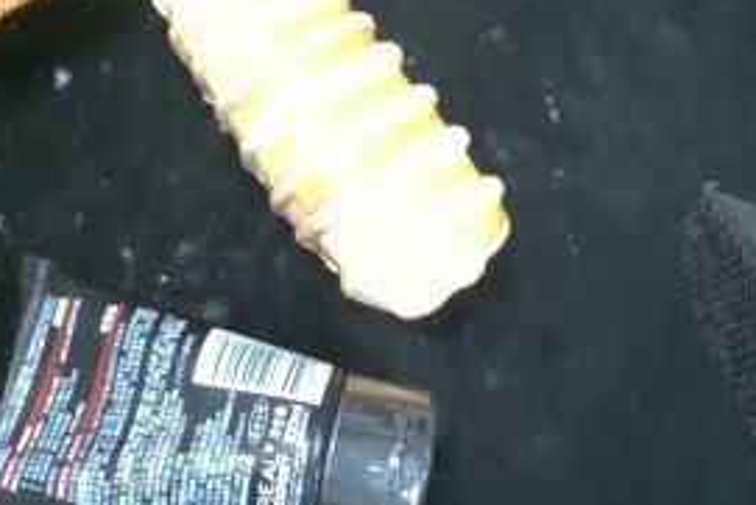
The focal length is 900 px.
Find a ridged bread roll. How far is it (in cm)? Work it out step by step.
Location: (333, 115)
Edges: (249, 169), (402, 57)
Size in pixels = sqrt((402 - 249)**2 + (169 - 57)**2) = 190 px
Physical size ~ 6.2 cm
Depth = focal length * physical size / size in pixels = 900 * 6.2 / 190 = 29.4 cm
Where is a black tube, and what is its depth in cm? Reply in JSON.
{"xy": [199, 450], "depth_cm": 23.7}
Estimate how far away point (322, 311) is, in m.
0.292
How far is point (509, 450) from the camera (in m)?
0.289
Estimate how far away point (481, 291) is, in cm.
30.6
